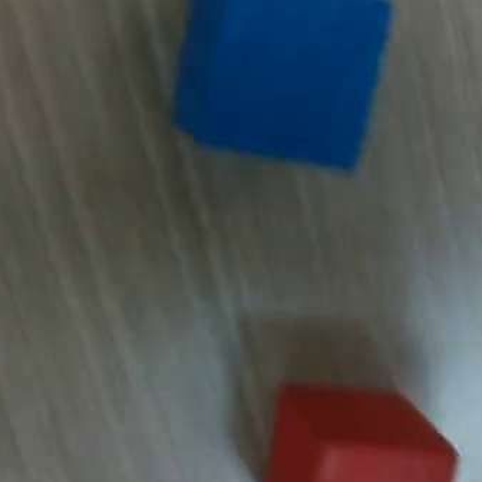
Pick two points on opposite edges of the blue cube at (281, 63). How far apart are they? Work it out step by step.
Real span ≈ 3.2 cm
Edge pixels: (185, 41), (375, 85)
Span in pixels = √((375 - 185)² + (85 - 41)²) = 195 px
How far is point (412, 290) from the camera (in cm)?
16.9
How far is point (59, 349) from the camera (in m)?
0.164
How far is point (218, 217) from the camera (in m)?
0.160
